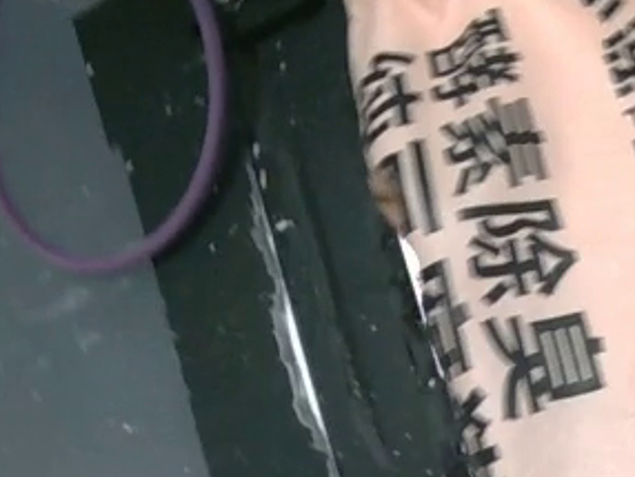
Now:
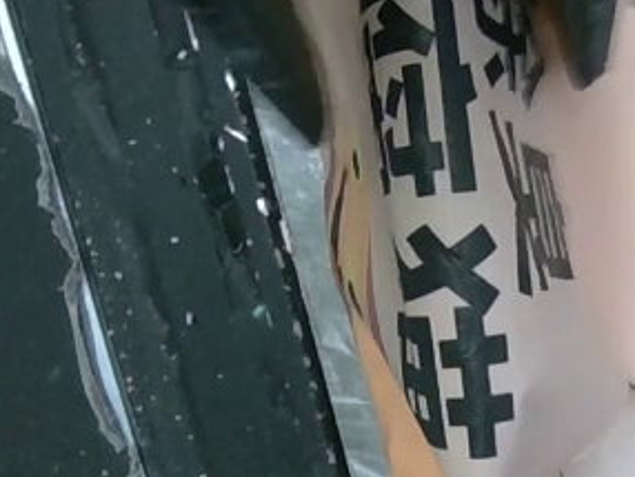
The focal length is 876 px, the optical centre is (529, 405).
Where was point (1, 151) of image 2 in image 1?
[301, 469]
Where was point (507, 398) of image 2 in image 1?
moved
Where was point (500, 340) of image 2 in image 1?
moved
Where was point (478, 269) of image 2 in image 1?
moved
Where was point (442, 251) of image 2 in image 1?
moved
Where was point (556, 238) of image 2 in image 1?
moved
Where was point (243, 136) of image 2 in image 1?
hidden
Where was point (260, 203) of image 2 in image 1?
out of view
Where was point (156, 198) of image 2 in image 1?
out of view
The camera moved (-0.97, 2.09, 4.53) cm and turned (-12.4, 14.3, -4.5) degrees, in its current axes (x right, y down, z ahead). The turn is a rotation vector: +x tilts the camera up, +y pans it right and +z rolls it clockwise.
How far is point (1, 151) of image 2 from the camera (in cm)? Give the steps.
Same point in image 1: (301, 469)
Lens distortion: too large to triangulate
Depth ~ 26.3 cm
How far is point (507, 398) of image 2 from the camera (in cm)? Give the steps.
Same point in image 1: it moved, so can't triangulate
Depth ~ 11.0 cm
